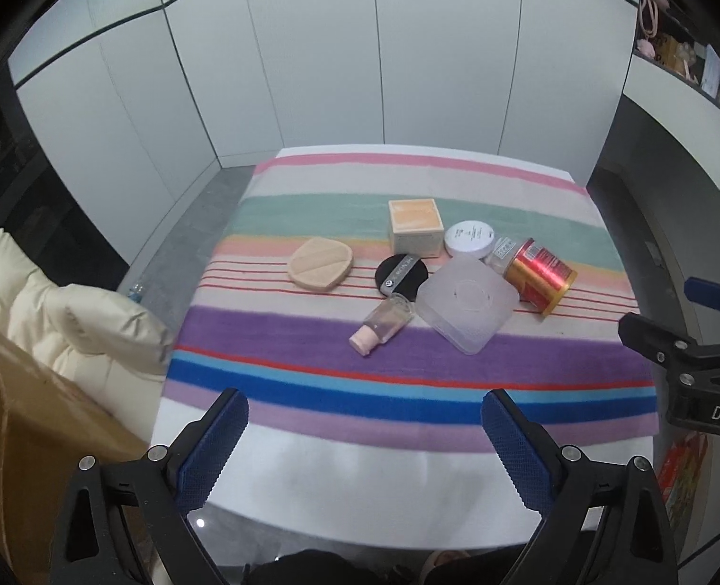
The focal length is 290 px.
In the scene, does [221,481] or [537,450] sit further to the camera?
[221,481]

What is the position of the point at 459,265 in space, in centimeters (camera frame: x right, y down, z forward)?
(9.8, -2.7, 27.5)

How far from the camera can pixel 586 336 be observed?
24.2 cm

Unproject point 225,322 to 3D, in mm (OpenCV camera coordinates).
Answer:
(-144, 31, 288)

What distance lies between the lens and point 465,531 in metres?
0.163

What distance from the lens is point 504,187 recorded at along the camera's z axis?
38.0cm

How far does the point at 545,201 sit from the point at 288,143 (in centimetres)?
117.3

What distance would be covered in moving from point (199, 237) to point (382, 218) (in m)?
1.011

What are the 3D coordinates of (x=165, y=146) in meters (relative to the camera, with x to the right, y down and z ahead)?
(-0.862, -0.665, 0.957)

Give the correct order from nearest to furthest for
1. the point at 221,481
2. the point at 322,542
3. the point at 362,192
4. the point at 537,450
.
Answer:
the point at 537,450, the point at 221,481, the point at 362,192, the point at 322,542

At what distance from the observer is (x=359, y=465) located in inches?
8.04

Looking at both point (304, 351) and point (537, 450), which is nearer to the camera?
point (537, 450)

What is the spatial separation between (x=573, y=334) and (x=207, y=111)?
158.0 centimetres

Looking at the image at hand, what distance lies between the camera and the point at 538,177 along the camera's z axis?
39.5 centimetres

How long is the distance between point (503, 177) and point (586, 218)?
150 millimetres

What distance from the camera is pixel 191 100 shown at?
1.000 metres

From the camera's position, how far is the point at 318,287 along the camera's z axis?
28.9 cm

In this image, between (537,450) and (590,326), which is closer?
(537,450)

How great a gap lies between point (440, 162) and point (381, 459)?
16.46 inches

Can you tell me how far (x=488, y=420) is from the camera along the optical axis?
0.098m

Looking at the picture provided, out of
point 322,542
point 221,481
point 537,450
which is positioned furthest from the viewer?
point 322,542

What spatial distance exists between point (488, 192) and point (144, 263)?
50.69 inches

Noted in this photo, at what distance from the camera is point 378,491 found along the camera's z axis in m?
0.191
